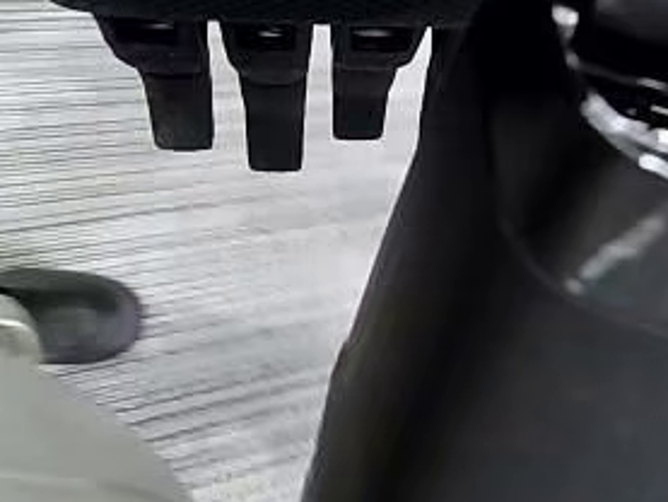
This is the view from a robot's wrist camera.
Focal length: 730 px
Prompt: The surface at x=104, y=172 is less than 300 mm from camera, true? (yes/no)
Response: No

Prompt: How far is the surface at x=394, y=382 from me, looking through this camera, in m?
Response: 0.082 m

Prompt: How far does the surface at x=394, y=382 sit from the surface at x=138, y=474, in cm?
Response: 8.0 cm

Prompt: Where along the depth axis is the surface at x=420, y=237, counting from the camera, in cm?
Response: 7.7 cm

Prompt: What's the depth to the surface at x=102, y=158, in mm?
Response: 604 mm

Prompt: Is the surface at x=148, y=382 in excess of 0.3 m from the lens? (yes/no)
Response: Yes

